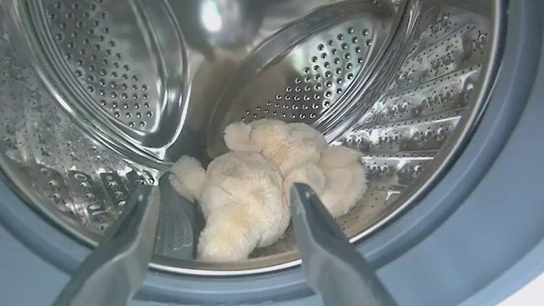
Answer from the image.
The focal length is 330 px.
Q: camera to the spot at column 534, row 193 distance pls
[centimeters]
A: It's roughly 18.8 cm from the lens.
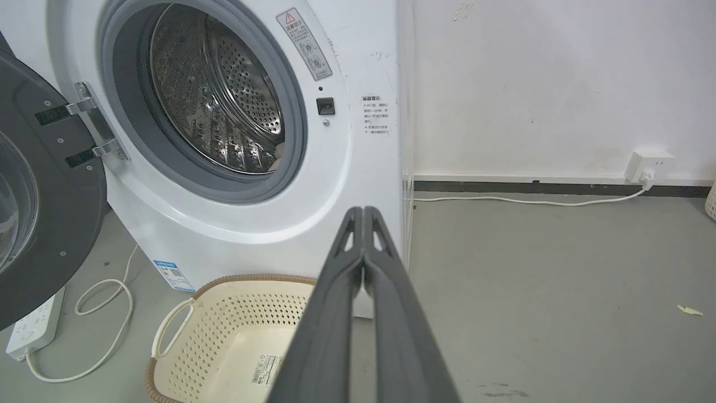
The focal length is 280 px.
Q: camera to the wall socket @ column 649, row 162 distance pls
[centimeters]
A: It's roughly 74.3 cm from the lens.
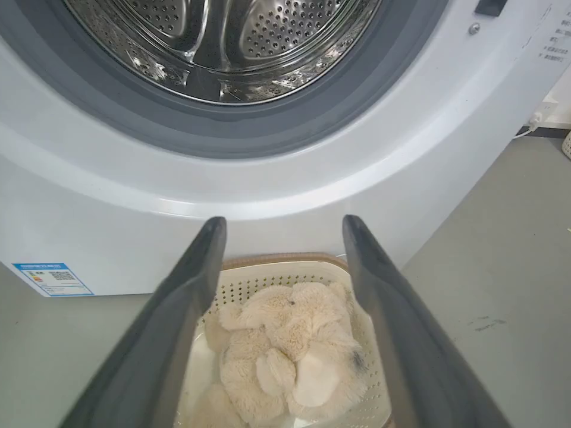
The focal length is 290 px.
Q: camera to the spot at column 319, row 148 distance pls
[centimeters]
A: It's roughly 30.9 cm from the lens.
